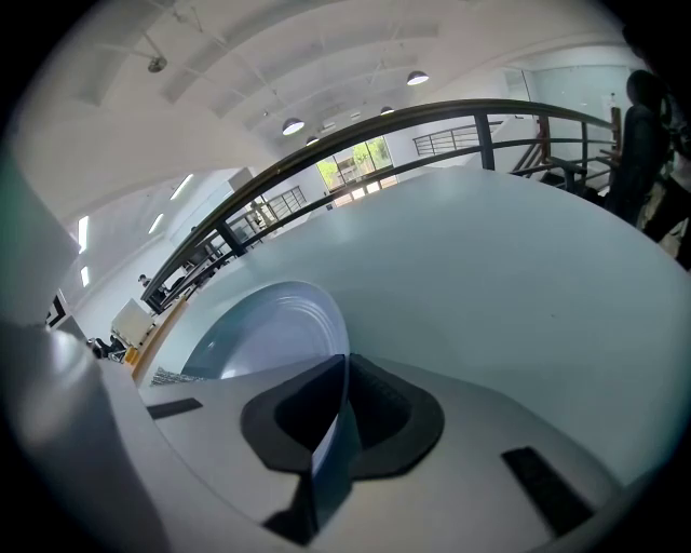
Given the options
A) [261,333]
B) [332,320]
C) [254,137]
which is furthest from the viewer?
[254,137]

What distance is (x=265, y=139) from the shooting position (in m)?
4.216

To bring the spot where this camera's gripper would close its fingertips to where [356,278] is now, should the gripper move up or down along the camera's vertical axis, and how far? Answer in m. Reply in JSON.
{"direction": "up", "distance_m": 0.049}

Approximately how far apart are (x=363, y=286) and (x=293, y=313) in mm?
90

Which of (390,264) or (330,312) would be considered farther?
(390,264)

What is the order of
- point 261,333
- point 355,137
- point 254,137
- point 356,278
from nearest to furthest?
point 261,333
point 356,278
point 355,137
point 254,137

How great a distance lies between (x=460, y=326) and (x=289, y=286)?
0.177 m

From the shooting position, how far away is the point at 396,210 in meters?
0.354

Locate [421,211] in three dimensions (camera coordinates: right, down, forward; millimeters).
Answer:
(152, -131, 303)

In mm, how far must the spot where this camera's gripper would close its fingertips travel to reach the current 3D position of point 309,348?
52

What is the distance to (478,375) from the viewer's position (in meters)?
0.082

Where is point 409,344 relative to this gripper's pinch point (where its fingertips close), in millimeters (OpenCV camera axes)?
(59, 4, 18)

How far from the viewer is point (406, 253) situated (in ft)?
0.720

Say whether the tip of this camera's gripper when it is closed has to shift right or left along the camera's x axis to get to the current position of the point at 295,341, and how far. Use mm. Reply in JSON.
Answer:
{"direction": "left", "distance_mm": 45}

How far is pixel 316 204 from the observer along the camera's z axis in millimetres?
708

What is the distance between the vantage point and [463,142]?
3110 millimetres

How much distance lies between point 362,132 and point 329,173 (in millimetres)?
6606

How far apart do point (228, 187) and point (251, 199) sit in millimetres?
5466

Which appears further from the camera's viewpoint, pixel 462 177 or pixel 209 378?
pixel 462 177

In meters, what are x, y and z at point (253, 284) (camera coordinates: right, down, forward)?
(-0.221, 0.022, 0.352)

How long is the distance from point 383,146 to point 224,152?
5552 millimetres

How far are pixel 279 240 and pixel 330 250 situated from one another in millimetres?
346

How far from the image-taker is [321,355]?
0.458 ft

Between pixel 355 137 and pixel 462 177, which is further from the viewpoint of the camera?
pixel 355 137

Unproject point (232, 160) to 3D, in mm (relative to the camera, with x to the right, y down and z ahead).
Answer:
(-2834, -2853, 3038)

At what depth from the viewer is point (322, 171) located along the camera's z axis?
595.3cm

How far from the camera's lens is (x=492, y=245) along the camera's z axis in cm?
16.1
